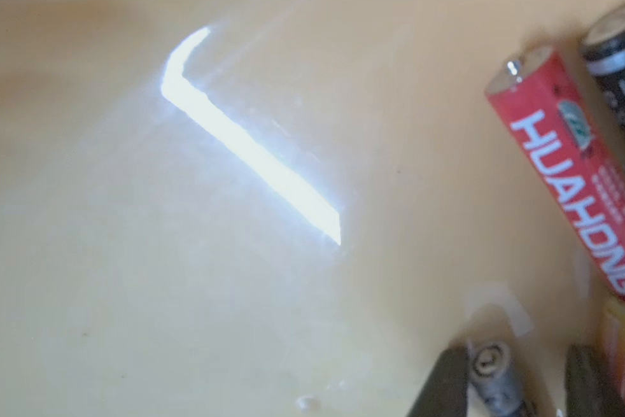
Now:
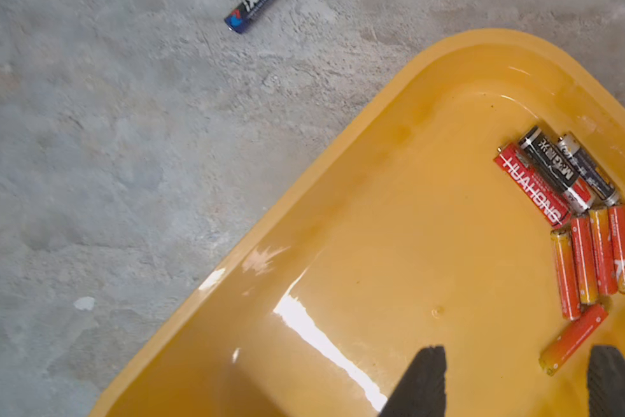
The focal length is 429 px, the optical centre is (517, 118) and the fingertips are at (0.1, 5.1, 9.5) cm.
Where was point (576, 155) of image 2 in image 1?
out of view
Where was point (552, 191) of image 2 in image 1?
out of view
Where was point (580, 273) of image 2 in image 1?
out of view
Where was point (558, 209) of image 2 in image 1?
out of view
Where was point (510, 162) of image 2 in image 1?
[535, 124]
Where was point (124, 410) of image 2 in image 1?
out of view
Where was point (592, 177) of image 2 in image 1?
out of view
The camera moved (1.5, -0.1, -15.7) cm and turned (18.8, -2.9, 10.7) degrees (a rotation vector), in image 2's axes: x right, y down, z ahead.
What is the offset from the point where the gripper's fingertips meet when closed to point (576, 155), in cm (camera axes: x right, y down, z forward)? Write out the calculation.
Match in image 1: out of view, so can't triangulate
Depth ~ 22.8 cm
Right of the camera ~ 3.2 cm
Down from the camera ~ 1.8 cm
Offset = (right, down, depth) - fingertips = (3.2, 1.8, 22.8) - (0.1, 5.1, 9.5) = (3.1, -3.3, 13.3) cm
Between the fingers? no
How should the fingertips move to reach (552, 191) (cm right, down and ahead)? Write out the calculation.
Match in image 1: out of view, so can't triangulate
Depth ~ 22.6 cm
Right of the camera ~ 1.9 cm
Down from the camera ~ 3.6 cm
Offset = (right, down, depth) - fingertips = (1.9, 3.6, 22.6) - (0.1, 5.1, 9.5) = (1.8, -1.5, 13.1) cm
Between the fingers? no
